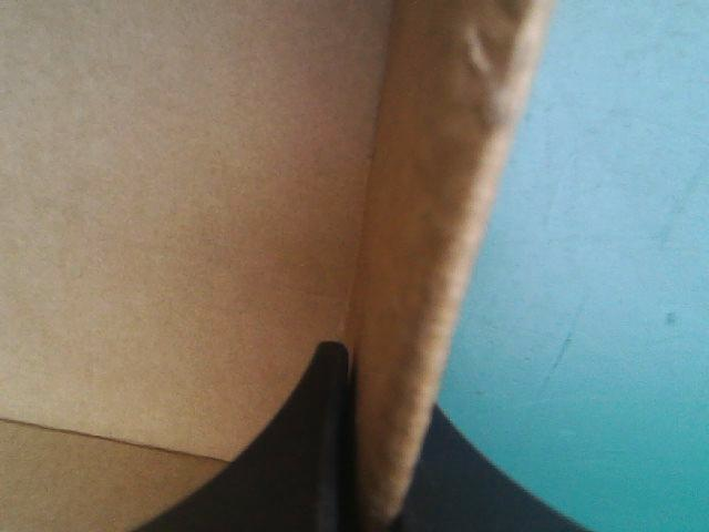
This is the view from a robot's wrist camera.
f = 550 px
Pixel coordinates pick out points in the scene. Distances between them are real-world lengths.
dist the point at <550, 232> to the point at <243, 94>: 11.6 centimeters
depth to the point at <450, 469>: 7.3 centimeters
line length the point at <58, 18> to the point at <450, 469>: 18.8 centimeters
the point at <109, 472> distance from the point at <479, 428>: 13.4 centimeters
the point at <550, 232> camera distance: 19.3 centimeters
